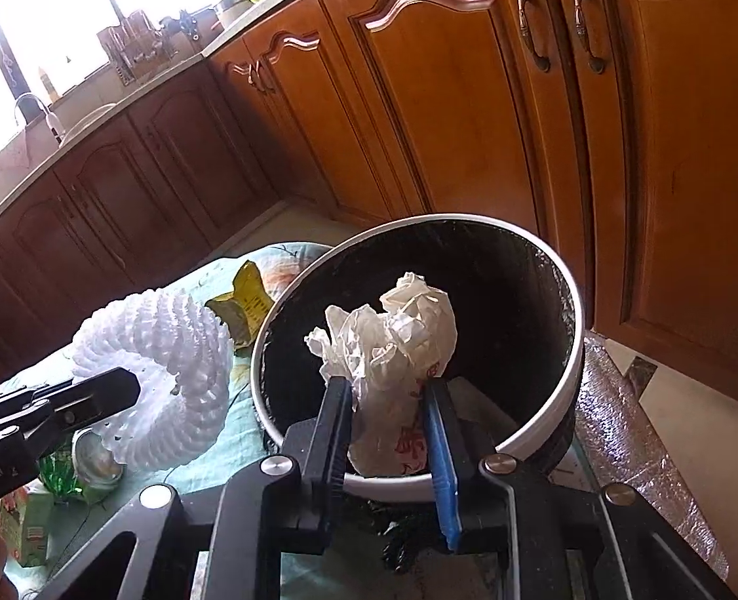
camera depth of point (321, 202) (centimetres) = 132
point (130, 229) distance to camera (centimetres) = 133
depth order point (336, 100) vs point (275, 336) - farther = point (336, 100)
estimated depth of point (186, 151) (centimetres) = 135
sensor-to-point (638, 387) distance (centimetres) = 58
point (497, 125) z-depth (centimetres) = 54
